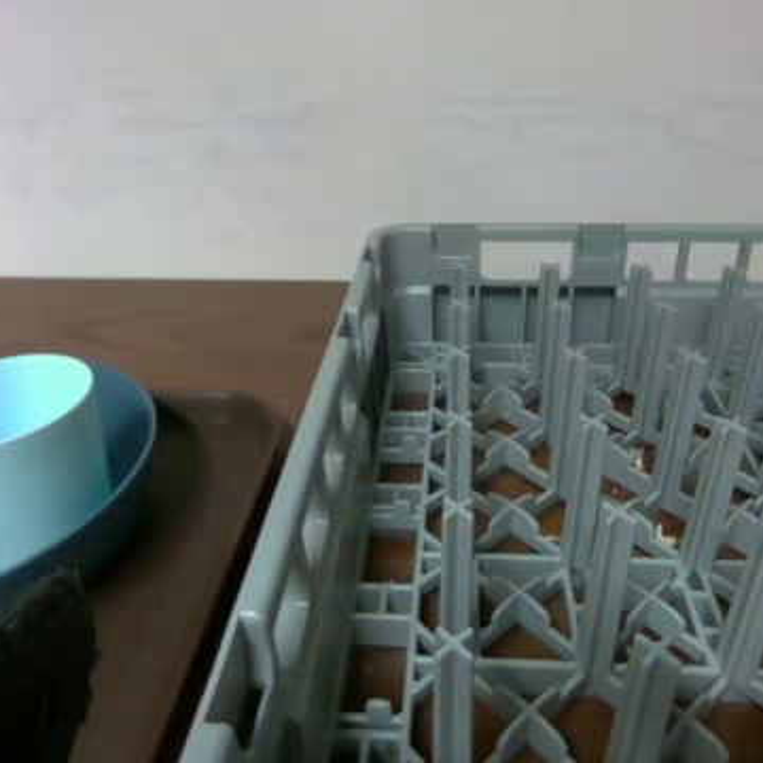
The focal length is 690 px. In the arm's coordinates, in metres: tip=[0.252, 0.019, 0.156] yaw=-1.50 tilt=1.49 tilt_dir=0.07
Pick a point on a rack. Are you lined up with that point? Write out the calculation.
Rack: pixel (677, 488)
Spot straight below the gripper: below the picture
Offset right in the picture ≈ 0.128 m
Offset up in the picture ≈ 0.220 m
Picture right, in the arm's axes = (cos(yaw), sin(yaw)) = (cos(-1.50), sin(-1.50)) = (0.071, -0.997)
Picture up, in the arm's axes = (-sin(yaw), cos(yaw)) = (0.997, 0.071)
Move = offset right · picture right + offset up · picture up = 0.128 · (0.071, -0.997) + 0.220 · (0.997, 0.071) = (0.228, -0.112) m
Goal = tip + move = (0.252, 0.019) + (0.228, -0.112) = (0.480, -0.093) m
Distance to move = √(0.228² + (-0.112)²) = 0.254 m
Lined up (within 0.02 m)? 0.254 ≥ 0.02, so no
